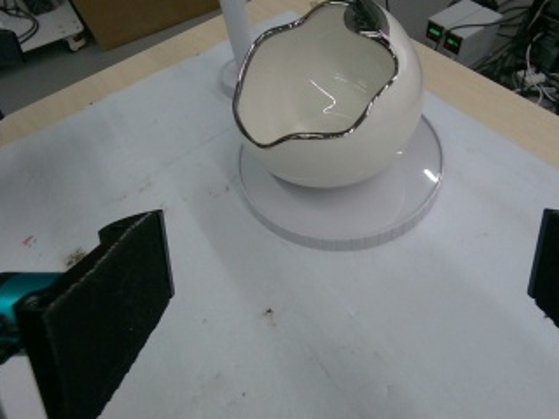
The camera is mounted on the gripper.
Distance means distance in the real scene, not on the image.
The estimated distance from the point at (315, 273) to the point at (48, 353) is 0.218 m.
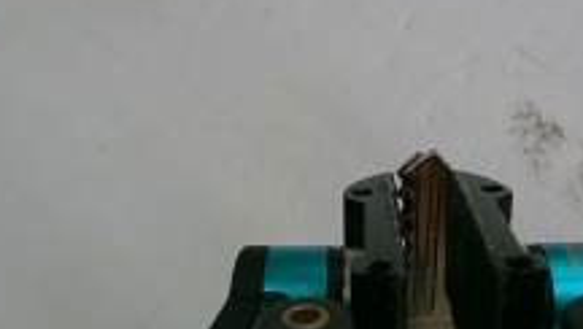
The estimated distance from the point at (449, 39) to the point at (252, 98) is 0.076 m.
